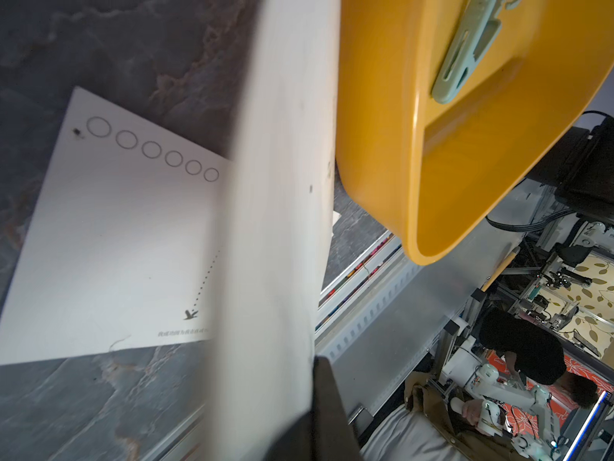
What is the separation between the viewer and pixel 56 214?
0.088m

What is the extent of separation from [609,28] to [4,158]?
348 millimetres

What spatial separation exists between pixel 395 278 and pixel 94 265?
0.934 ft

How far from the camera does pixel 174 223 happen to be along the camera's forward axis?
11.3 cm

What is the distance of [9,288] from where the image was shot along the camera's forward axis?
9.1 cm

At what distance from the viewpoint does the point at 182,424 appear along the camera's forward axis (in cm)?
19.1

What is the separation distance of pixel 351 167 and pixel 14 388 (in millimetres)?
175

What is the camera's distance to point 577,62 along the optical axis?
0.667ft

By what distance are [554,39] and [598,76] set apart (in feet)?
0.140

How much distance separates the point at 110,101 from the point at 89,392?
0.133 meters

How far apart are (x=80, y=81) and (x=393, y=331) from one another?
0.430m

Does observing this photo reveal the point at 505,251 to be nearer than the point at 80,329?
No

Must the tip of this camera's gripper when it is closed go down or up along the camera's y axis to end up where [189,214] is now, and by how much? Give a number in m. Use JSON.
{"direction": "up", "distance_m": 0.056}

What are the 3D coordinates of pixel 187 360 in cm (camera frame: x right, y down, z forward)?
(-7.5, 7.6, 16.3)

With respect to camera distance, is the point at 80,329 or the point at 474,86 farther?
the point at 474,86

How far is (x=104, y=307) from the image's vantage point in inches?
4.44

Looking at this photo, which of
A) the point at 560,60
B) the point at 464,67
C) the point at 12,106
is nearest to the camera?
the point at 12,106

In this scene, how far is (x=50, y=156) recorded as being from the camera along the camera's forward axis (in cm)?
8.1

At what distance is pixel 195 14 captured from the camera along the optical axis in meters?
0.086

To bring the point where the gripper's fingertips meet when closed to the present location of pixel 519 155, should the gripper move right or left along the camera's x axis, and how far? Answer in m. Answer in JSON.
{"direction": "right", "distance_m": 0.153}

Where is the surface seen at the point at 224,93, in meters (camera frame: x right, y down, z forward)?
(-0.033, -0.051, 0.102)

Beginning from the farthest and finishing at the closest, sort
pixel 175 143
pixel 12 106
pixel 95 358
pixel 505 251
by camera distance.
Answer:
pixel 505 251 > pixel 95 358 > pixel 175 143 > pixel 12 106

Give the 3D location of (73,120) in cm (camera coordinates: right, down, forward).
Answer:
(-7.3, -3.2, 8.0)

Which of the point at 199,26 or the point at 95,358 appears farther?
the point at 95,358

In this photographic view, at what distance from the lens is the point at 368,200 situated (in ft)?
0.449

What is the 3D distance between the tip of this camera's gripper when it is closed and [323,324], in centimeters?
16.8

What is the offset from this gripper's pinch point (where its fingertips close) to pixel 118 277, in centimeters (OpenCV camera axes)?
(-8.0, -3.0, 1.4)
